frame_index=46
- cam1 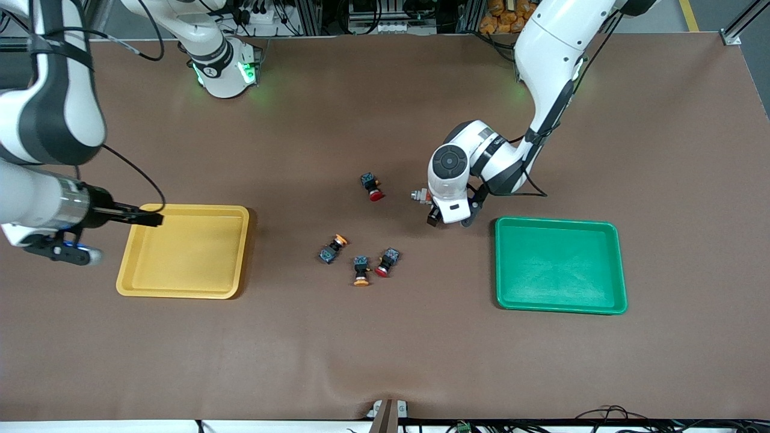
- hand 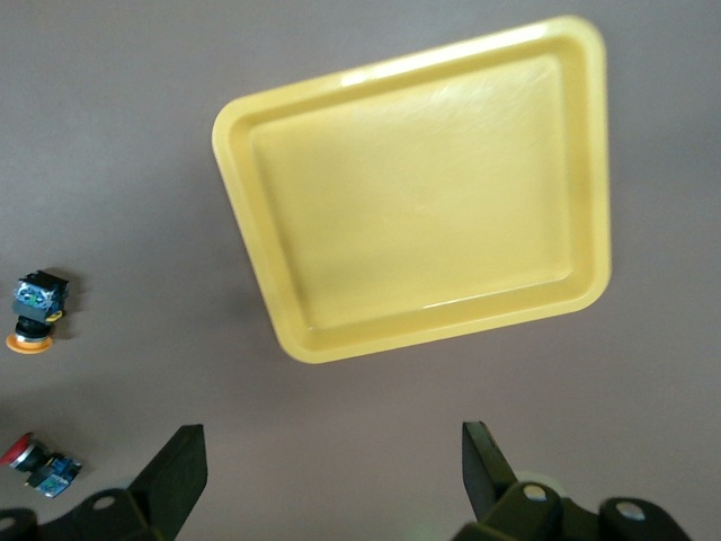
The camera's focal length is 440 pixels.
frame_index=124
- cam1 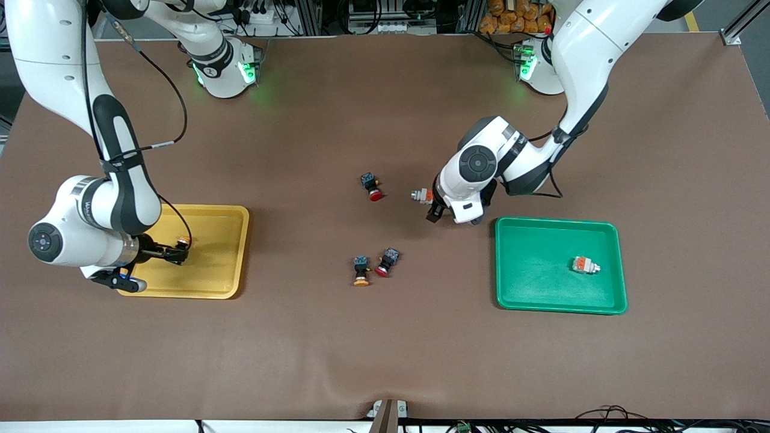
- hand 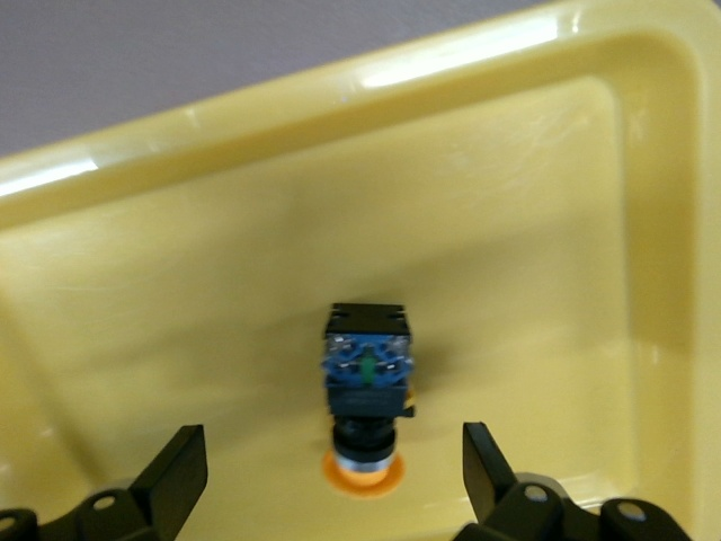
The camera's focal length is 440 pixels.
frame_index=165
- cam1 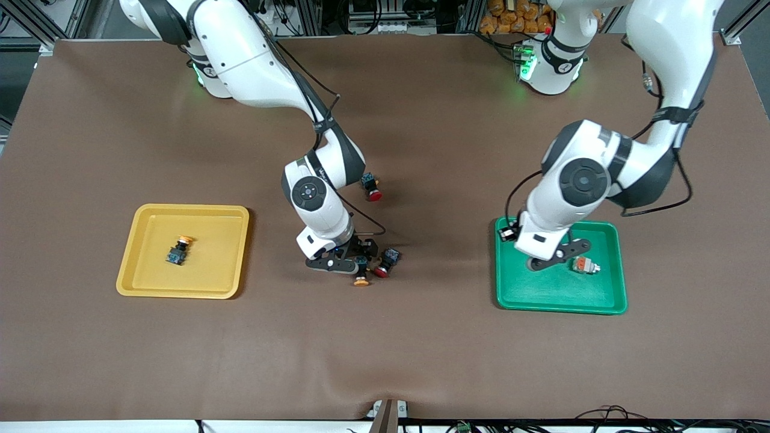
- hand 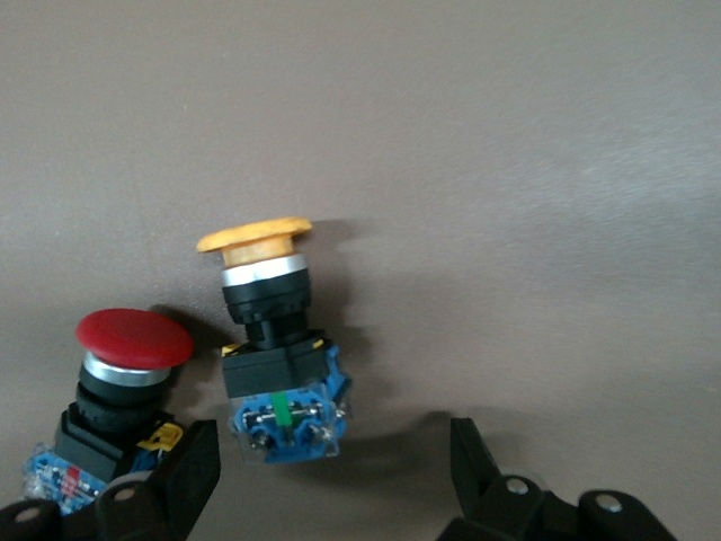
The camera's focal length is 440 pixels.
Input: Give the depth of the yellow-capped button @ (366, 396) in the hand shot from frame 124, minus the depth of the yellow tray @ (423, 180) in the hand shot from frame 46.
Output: -23.3 cm
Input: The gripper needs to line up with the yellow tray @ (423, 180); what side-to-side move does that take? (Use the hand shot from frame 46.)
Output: 7.0 cm to the right
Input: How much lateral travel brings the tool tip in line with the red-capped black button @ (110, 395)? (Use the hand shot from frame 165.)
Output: 7.7 cm to the left
